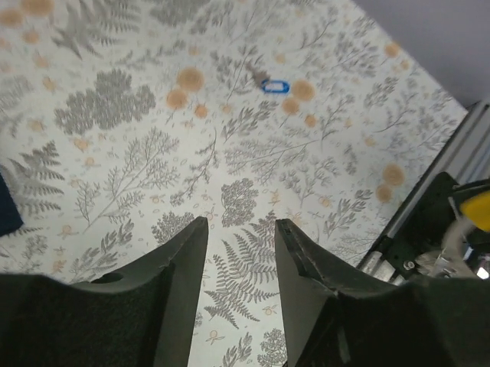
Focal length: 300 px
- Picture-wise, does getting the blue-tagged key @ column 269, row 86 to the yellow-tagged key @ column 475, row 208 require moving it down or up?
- down
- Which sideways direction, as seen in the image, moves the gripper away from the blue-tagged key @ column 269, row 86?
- left
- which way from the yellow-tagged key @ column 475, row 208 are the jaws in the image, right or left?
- left
